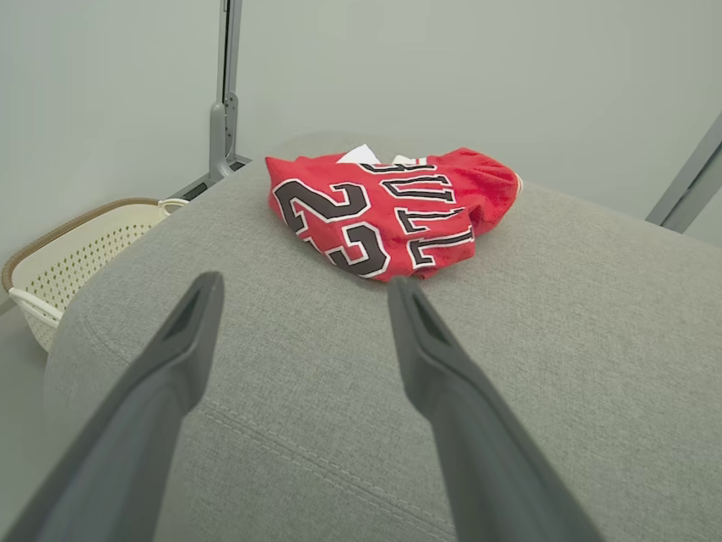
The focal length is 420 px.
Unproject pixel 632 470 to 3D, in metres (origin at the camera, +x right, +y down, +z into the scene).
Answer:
(0.156, 0.116, 0.261)

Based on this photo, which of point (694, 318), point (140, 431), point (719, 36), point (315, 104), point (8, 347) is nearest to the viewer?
point (140, 431)

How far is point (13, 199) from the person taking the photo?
472mm

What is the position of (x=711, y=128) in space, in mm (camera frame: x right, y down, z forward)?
(622, -254, 810)

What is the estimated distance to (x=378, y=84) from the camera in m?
0.914

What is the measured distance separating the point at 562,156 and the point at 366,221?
734 millimetres

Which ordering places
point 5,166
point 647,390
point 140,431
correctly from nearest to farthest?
point 140,431, point 647,390, point 5,166

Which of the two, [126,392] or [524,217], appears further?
[524,217]

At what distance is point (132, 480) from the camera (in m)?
0.056

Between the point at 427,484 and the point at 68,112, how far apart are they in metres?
0.627

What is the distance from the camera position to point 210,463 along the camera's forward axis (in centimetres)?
24.1

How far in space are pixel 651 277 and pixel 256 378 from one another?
37.4cm

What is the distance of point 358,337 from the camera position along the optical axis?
0.282 meters

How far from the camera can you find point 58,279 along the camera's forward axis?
1.825ft

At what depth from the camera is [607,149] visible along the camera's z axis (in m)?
0.872

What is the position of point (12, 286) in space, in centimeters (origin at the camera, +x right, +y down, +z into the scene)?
(-44.3, 2.0, 45.6)

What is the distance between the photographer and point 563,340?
0.322 m

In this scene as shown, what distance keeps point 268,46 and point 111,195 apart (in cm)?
52.0

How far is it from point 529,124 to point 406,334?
2.978 feet

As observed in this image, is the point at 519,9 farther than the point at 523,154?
No

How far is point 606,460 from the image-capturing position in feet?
0.859

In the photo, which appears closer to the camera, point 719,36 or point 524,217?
point 524,217

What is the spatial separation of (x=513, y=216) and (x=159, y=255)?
0.351 m
